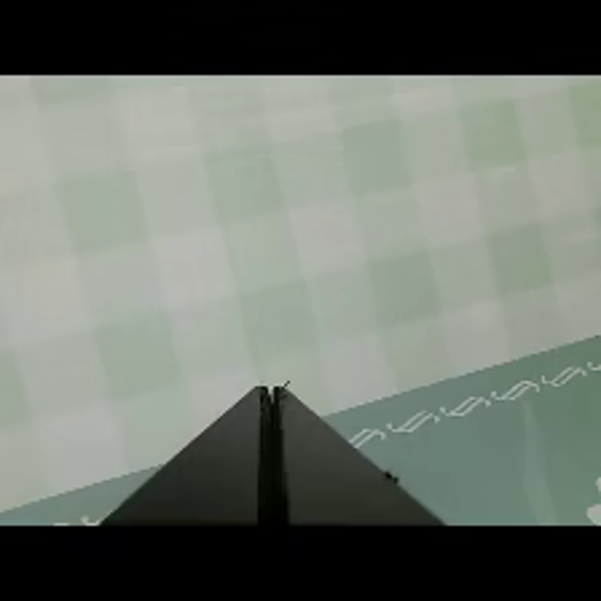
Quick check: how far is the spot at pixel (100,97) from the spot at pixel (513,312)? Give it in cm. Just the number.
26.5
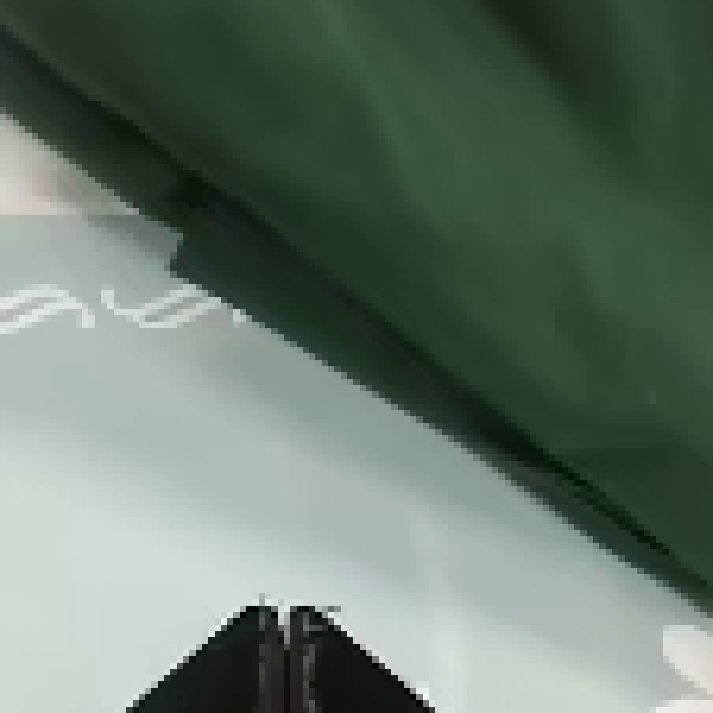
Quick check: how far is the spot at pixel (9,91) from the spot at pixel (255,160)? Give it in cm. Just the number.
4.9
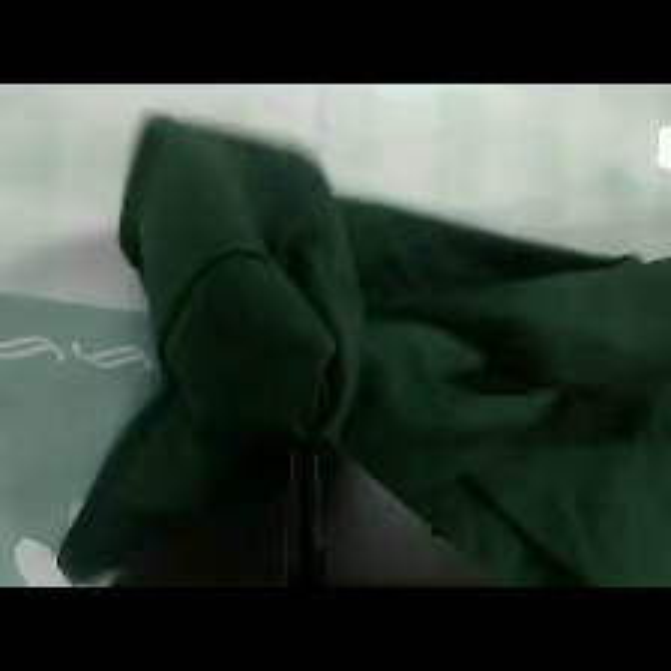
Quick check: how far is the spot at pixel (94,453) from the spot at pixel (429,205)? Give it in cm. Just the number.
21.2
